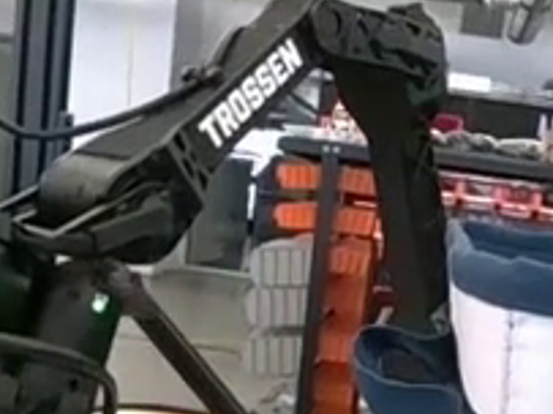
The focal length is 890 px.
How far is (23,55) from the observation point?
0.760 m

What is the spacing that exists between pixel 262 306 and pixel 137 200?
2.208m

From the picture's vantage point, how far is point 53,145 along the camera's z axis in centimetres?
76.7

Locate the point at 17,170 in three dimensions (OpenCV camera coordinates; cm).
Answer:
(-19.8, -2.6, 76.3)

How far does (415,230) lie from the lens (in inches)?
27.17

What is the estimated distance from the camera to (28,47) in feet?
2.487

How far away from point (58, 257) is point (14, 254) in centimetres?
2.0

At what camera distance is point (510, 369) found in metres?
0.165

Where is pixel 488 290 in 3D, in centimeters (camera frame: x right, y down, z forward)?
(4.1, 1.6, 17.0)

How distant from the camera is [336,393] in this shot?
245.9 cm

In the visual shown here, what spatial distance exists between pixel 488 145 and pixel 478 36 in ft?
7.469

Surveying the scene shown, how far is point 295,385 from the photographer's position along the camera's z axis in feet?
8.366

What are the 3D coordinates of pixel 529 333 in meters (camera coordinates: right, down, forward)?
(0.048, 0.024, 0.162)

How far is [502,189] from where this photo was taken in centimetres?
244.0

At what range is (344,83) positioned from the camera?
0.661 metres

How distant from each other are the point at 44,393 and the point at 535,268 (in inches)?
13.26
